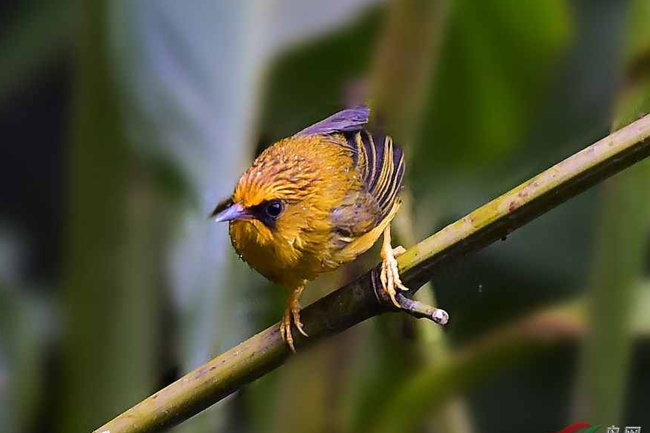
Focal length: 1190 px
open gripper how much for the small bird @ (x=317, y=207)?
Roughly 2.3 in.

